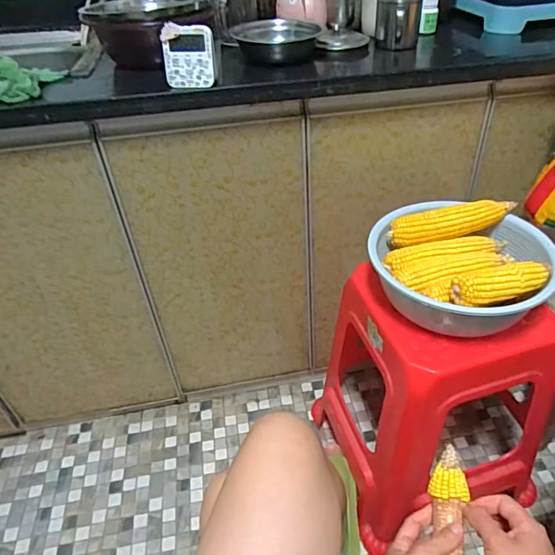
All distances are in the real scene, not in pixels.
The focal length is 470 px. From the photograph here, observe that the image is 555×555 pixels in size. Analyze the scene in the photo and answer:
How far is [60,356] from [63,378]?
0.221 ft

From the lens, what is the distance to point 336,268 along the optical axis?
1037 millimetres

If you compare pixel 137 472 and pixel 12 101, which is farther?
pixel 137 472

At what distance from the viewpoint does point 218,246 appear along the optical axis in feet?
3.063

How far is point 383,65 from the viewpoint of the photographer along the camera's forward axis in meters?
0.870

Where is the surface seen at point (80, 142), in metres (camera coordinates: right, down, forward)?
(-0.310, -0.213, 0.763)

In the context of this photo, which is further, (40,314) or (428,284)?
(40,314)

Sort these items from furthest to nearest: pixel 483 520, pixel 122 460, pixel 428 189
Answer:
pixel 122 460 → pixel 428 189 → pixel 483 520

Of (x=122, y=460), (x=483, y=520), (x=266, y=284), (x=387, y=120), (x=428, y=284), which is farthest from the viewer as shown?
(x=122, y=460)

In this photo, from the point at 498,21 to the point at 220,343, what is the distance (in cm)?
88.7

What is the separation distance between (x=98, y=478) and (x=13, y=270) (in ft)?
1.709

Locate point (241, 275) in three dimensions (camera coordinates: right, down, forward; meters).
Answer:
(-0.074, -0.004, 0.996)

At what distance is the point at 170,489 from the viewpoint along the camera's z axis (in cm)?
106.2

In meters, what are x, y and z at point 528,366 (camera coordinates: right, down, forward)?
(0.413, 0.145, 0.747)

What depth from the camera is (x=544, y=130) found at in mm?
877

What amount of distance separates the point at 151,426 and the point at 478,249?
87.8cm

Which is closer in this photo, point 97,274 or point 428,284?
point 428,284

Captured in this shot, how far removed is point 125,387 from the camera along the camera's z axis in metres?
1.144

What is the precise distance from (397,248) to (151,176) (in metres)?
0.440

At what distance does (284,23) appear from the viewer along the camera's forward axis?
0.825 meters

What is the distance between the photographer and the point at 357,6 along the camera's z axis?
35.53 inches

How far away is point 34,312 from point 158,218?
1.093 ft

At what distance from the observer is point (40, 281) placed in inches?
35.97
